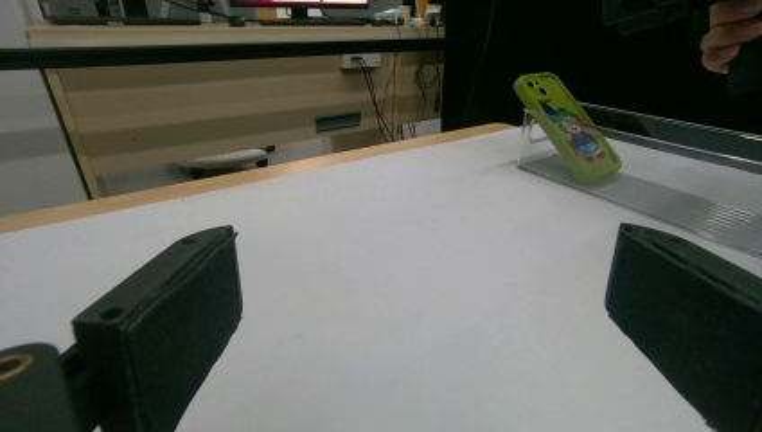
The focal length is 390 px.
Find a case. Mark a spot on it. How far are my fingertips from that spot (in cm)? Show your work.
Where the fingertips would meet: at (415, 241), depth: about 11.4 cm
Case: at (565, 126), depth: about 44.9 cm
Forward = object depth - fingertip depth = 44.9 - 11.4 = 33.5 cm
Right of the fingertips: about 20.2 cm
Down from the fingertips: about -11.0 cm
Distance = sqrt(forward^2 + right^2 + down^2) = sqrt(33.5^2 + 20.2^2 + (-11.0)^2) = 40.6 cm
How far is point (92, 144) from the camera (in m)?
1.207
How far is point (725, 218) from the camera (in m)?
0.368
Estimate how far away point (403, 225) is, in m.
0.354
